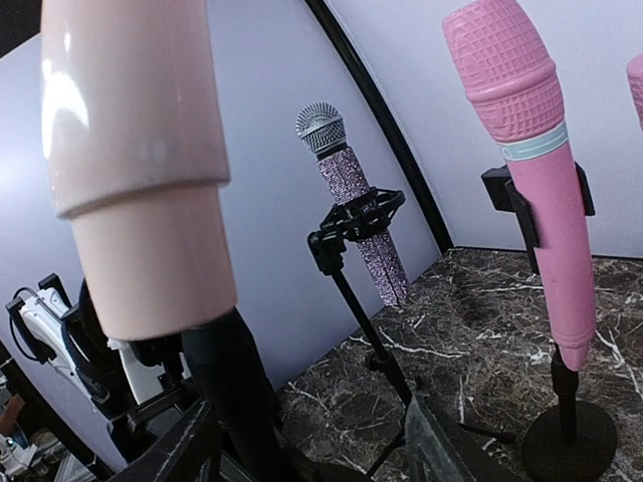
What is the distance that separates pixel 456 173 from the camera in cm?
71.7

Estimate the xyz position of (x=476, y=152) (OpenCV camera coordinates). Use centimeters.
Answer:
(33.6, -18.4, 63.4)

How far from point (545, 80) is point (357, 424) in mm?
502

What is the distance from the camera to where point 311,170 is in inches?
28.96

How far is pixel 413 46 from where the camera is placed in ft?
1.975

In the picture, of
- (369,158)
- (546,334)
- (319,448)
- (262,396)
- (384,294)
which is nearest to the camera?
(262,396)

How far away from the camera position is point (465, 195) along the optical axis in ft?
2.401

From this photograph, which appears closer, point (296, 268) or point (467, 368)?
point (467, 368)

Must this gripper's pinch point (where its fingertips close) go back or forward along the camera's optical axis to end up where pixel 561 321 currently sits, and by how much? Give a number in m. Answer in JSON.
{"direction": "forward", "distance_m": 0.070}

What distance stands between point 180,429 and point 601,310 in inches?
21.61

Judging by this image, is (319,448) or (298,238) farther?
(298,238)

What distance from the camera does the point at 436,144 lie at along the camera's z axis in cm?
72.0

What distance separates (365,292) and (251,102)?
497 mm

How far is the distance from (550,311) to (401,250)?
67.2 centimetres

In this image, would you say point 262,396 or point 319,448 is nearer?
point 262,396

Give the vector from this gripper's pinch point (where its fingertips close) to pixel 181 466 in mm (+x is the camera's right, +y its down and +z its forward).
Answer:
(-28, -4, -35)

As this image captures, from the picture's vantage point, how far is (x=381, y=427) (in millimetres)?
443

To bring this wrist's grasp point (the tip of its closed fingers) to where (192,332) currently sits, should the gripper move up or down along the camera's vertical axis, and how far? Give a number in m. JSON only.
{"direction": "up", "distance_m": 0.025}

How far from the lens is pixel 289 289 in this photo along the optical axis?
72.4 cm

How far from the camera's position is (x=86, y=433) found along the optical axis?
55.5cm

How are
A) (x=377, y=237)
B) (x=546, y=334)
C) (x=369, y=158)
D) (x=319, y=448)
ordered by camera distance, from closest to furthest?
1. (x=377, y=237)
2. (x=546, y=334)
3. (x=319, y=448)
4. (x=369, y=158)

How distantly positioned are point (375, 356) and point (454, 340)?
9.78 inches

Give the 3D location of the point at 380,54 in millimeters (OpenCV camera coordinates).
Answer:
(154, -424, 692)

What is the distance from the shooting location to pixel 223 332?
9.8 cm

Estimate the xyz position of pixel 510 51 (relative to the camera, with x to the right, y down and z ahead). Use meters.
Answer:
(0.076, -0.073, 0.103)

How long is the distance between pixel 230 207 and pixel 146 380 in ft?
1.728

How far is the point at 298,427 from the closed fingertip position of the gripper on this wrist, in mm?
508
